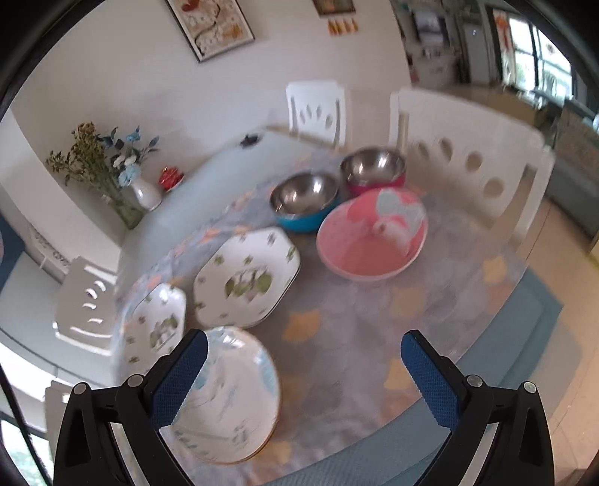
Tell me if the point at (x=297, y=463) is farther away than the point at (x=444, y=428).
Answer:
yep
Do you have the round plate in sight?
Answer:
yep
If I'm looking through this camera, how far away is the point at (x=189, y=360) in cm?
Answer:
8.8 cm
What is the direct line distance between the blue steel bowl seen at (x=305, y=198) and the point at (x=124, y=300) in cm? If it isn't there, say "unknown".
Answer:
56.7 cm
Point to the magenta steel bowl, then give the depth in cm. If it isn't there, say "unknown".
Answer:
(x=374, y=168), 38.6 cm
